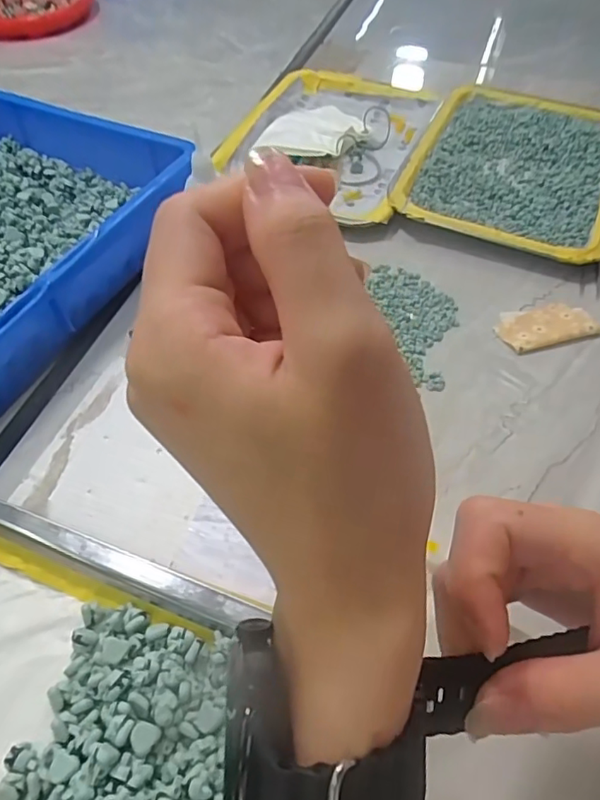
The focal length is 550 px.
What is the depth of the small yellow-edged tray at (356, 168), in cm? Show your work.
Edges: (222, 142), (393, 214)
Physical size ≈ 18.6 cm
Apparent size = √((393 - 222)² + (214 - 142)²) = 186 px
Distance = focal length × physical size / apparent size = 550 × 18.6 / 186 = 55.0 cm
